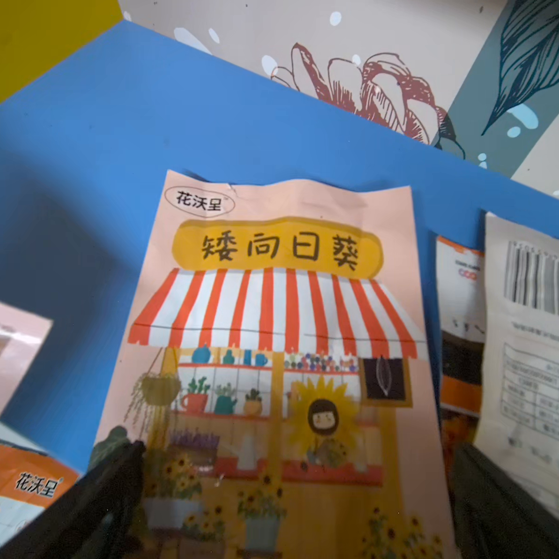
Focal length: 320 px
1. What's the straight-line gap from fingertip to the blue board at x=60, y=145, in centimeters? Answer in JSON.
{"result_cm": 16.8}
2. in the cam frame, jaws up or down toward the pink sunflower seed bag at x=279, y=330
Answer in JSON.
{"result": "up"}
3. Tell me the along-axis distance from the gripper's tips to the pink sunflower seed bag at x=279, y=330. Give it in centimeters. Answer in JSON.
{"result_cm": 3.2}
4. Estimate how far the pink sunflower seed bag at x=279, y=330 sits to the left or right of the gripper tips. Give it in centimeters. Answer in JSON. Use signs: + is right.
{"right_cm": -0.5}
